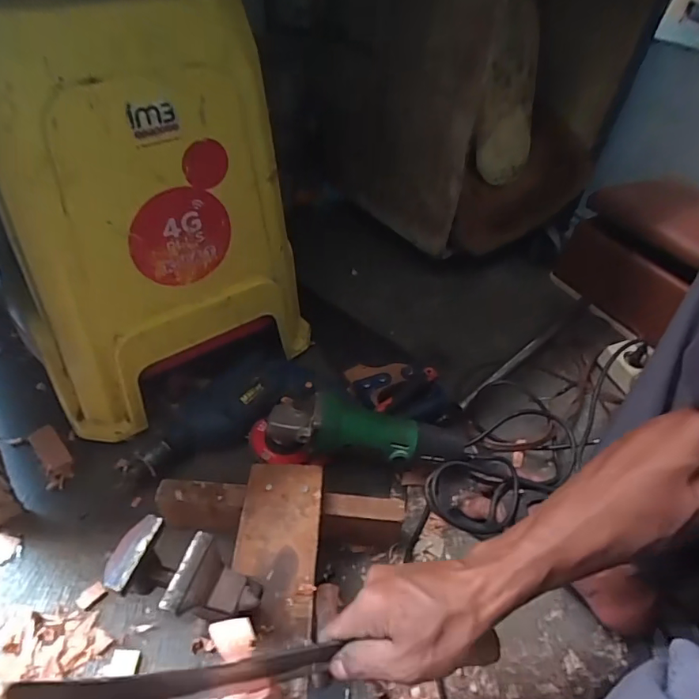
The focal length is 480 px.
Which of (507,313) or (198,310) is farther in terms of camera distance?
(507,313)

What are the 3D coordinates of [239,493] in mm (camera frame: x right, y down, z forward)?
(-123, 160, 535)

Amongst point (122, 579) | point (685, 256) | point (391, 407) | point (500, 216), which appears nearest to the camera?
point (122, 579)

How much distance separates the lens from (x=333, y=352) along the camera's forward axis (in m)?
0.776

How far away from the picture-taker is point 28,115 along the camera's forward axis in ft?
1.291

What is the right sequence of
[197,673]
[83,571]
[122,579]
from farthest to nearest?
[83,571], [122,579], [197,673]

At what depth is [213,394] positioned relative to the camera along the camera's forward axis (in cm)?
62.4

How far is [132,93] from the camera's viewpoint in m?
0.426

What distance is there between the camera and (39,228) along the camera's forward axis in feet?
1.470

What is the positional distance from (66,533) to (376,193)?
749 mm

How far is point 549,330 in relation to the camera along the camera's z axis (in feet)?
2.909

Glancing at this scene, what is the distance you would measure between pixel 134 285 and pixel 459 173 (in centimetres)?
57.6

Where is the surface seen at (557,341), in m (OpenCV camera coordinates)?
(0.382, -0.014, 0.881)

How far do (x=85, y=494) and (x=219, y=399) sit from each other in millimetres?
199

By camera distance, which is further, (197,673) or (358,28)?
(358,28)

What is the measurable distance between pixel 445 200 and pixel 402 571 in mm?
681

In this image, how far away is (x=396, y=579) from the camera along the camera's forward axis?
34.2cm

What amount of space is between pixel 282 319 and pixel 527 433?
0.407 metres

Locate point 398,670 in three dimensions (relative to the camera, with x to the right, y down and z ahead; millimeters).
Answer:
(32, 209, 313)

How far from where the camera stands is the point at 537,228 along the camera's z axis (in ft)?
3.311

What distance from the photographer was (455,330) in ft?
2.831

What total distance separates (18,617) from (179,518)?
0.178 m

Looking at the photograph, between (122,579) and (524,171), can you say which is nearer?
(122,579)
